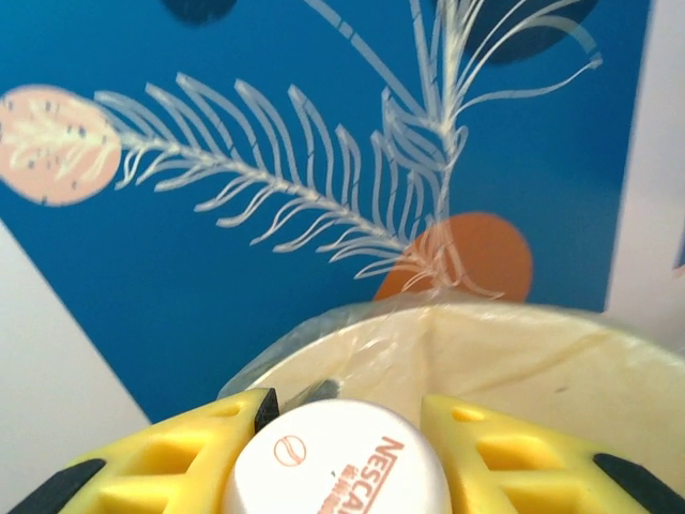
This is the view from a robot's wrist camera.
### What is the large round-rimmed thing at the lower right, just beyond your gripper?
A bin with a plastic liner

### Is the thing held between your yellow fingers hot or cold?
I can't tell its temperature from a photo.

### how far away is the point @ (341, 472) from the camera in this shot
approximately 59 mm

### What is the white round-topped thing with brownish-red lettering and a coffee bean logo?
A Nescafé-branded container or its lid

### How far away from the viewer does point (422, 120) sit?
approximately 250 mm

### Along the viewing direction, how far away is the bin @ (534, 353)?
approximately 234 mm

